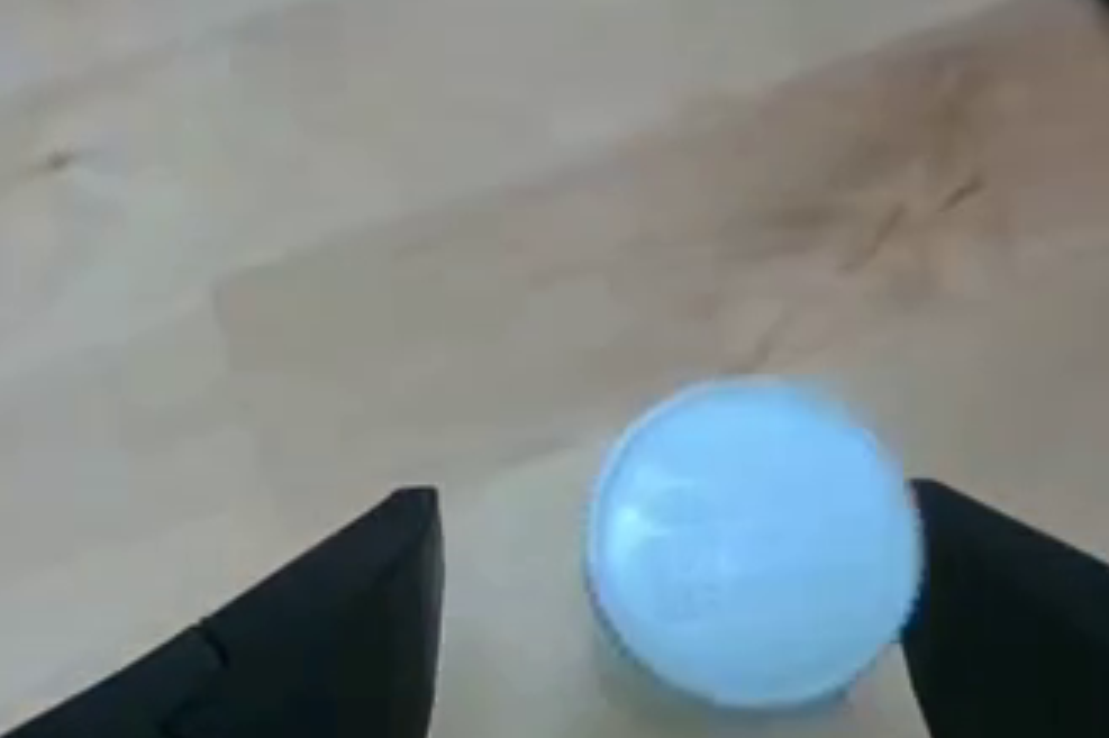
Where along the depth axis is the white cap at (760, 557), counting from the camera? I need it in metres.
0.081 metres, roughly.
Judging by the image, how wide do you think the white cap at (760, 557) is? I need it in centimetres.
About 2.4 centimetres.
